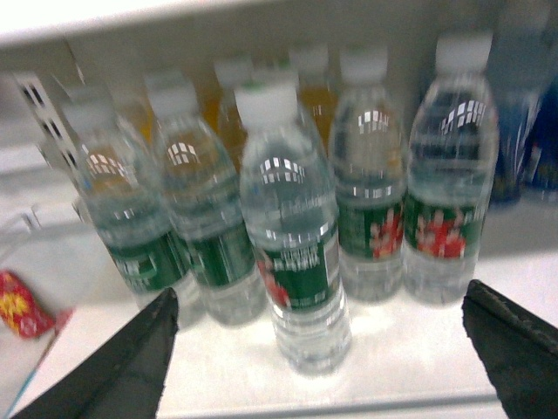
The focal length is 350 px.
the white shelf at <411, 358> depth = 11.7 in.
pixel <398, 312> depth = 13.3 in.
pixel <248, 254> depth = 11.7 in.
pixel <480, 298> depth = 3.6 in.
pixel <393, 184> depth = 10.7 in.
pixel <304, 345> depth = 10.4 in.
